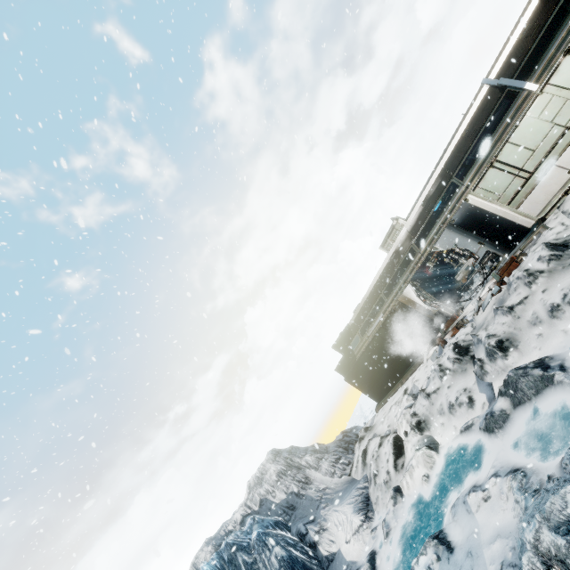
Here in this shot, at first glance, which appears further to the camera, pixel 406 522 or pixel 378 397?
pixel 378 397

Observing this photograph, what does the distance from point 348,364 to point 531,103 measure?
54.3 feet

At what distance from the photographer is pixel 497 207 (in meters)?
11.9

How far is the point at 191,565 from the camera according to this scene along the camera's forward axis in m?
18.3

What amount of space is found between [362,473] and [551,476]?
12.0m

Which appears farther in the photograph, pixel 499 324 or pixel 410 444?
pixel 410 444

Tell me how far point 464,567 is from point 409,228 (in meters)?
14.3

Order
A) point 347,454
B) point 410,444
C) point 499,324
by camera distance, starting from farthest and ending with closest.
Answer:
1. point 347,454
2. point 410,444
3. point 499,324

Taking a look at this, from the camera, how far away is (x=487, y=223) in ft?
40.3

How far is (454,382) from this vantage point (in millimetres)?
11281

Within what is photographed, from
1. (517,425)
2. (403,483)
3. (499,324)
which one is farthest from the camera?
(403,483)

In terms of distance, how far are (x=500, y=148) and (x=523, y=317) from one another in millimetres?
6551

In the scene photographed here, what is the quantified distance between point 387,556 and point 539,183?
1469 centimetres

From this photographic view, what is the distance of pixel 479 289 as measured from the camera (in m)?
13.1

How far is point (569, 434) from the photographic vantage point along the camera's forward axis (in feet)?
21.0

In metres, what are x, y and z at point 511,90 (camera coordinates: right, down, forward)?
(9.20, -7.90, 11.57)

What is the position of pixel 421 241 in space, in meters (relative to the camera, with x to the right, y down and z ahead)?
(9.89, -3.12, 20.61)

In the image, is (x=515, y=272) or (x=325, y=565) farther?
(x=325, y=565)

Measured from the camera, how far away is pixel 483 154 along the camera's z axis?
11.8 meters

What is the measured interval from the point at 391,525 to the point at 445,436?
3924mm

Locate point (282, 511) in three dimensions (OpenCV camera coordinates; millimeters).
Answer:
(-135, 13744, 17281)

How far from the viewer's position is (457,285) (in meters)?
19.8

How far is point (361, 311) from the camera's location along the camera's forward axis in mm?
20688
